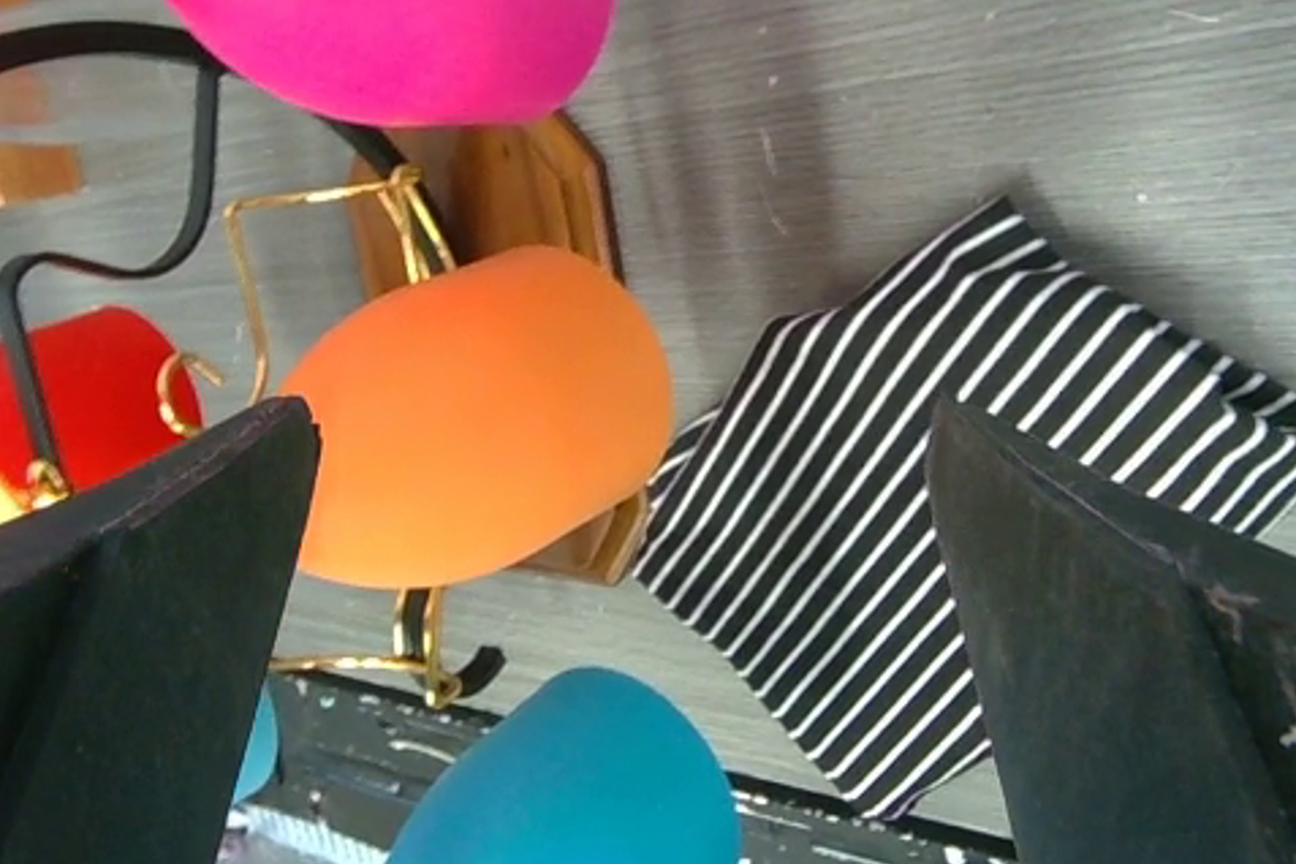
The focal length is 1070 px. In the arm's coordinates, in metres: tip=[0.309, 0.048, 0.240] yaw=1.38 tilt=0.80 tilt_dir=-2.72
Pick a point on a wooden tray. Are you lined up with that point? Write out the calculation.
Wooden tray: at (517, 186)
Where the gripper would land if it went straight down: (979, 209)
Error right in the image ~ -0.183 m
Error up in the image ~ -0.007 m, ignoring height (the point only appears above the landing spot because of the viewpoint)
Image right, in the arm's axes = (cos(yaw), sin(yaw)) = (cos(1.38), sin(1.38)) = (0.190, 0.982)
Image up, in the arm's axes = (-sin(yaw), cos(yaw)) = (-0.982, 0.190)
Move = error right * image right + error up * image up = -0.183 * (0.190, 0.982) + (-0.007) * (-0.982, 0.190) = (-0.028, -0.181) m
Goal = tip + move = (0.309, 0.048) + (-0.028, -0.181) = (0.281, -0.133) m
Distance to move = sqrt((-0.028)**2 + (-0.181)**2) = 0.183 m
Lined up (within 0.02 m)? 0.183 >= 0.02, so no
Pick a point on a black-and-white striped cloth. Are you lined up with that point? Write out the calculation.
Black-and-white striped cloth: at (794, 547)
Where the gripper would land if it went straight down: (979, 209)
Error right in the image ~ -0.055 m
Error up in the image ~ -0.126 m
Image right, in the arm's axes = (cos(yaw), sin(yaw)) = (cos(1.38), sin(1.38)) = (0.190, 0.982)
Image up, in the arm's axes = (-sin(yaw), cos(yaw)) = (-0.982, 0.190)
Move = error right * image right + error up * image up = -0.055 * (0.190, 0.982) + (-0.126) * (-0.982, 0.190) = (0.113, -0.078) m
Goal = tip + move = (0.309, 0.048) + (0.113, -0.078) = (0.422, -0.030) m
Distance to move = sqrt(0.113**2 + (-0.078)**2) = 0.137 m
Lined up (within 0.02 m)? 0.137 >= 0.02, so no
